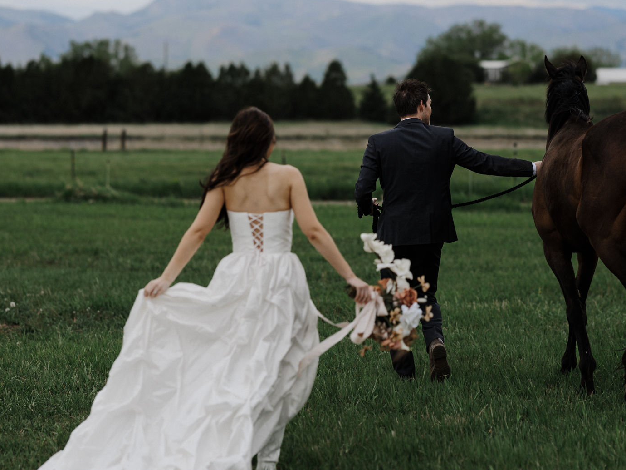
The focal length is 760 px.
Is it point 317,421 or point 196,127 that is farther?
point 196,127

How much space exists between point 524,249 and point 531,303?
14.4ft

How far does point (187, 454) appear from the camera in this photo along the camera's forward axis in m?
4.02

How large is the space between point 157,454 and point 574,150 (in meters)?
3.95

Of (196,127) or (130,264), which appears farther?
(196,127)

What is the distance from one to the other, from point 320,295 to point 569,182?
14.7ft

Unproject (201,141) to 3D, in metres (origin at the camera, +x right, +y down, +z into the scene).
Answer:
(-6.41, -5.40, 44.12)

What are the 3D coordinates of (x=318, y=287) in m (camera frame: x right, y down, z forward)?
(0.08, 0.71, 10.35)

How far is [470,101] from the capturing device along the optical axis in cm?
5904

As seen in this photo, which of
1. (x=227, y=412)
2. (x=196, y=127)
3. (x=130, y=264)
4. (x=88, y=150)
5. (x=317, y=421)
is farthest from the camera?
(x=196, y=127)

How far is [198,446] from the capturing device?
4019 millimetres

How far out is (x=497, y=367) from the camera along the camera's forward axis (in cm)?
655

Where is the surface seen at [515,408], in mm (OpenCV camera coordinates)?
(1479, 1269, 5431)

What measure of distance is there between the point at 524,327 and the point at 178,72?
54.0 m

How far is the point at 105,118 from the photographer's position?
5978 cm

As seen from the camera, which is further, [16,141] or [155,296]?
[16,141]

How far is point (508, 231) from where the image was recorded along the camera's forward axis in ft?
51.0

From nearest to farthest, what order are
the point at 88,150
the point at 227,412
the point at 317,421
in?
the point at 227,412
the point at 317,421
the point at 88,150

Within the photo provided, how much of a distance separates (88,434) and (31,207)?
1697 cm

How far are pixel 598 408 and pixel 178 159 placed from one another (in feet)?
101

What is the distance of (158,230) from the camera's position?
15.9m

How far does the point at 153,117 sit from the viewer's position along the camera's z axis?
5852 centimetres

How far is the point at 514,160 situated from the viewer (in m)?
6.68
